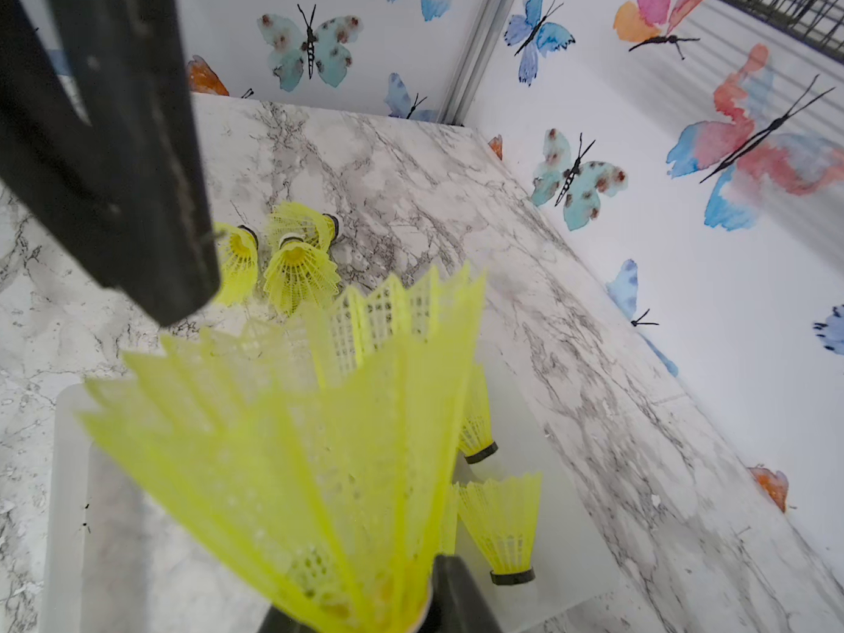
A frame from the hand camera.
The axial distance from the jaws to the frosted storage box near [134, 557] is 9.0 centimeters.
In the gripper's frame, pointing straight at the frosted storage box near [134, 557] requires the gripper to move down.
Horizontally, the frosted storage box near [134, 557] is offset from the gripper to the left.
